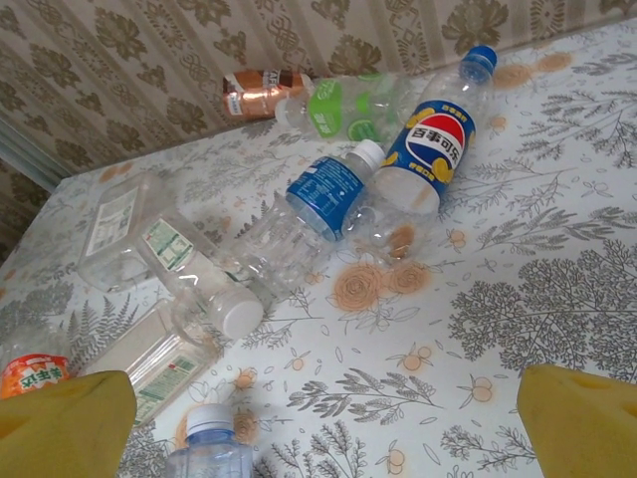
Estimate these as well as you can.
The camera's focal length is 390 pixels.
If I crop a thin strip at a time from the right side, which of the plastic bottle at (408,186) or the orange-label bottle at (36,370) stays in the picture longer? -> The orange-label bottle
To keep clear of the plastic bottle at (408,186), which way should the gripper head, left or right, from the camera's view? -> Left
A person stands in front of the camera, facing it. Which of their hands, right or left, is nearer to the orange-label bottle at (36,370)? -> Right
